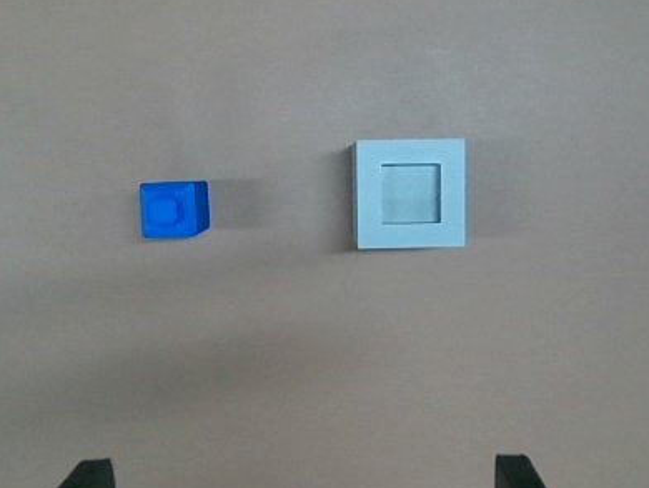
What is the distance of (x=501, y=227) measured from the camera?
0.616 metres

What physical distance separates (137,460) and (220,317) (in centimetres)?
16.3

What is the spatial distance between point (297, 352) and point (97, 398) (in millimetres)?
197

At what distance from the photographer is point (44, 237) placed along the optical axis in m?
0.611

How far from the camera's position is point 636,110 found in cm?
60.6

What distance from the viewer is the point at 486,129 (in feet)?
1.992

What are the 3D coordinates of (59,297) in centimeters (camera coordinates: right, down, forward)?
(-25.1, 5.0, 61.7)

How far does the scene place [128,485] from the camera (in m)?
0.635

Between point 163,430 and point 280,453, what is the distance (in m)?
0.115

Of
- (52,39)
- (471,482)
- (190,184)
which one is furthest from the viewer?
(471,482)

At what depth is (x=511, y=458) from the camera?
13.1 cm

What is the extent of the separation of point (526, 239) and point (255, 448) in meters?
0.335

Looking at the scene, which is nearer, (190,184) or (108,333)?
(190,184)

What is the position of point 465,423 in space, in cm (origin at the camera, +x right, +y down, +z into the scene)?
(14.0, 17.8, 63.3)

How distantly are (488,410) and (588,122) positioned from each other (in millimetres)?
299

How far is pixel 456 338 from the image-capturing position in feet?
2.051

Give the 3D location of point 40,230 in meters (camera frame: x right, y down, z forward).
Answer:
(-0.266, -0.013, 0.611)

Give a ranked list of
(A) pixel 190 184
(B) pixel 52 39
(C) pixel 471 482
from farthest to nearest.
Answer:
1. (C) pixel 471 482
2. (B) pixel 52 39
3. (A) pixel 190 184

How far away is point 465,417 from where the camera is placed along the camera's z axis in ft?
2.075

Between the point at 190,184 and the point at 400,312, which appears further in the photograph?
the point at 400,312

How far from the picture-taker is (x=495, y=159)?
24.02 inches

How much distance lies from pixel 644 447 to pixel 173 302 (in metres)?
0.492
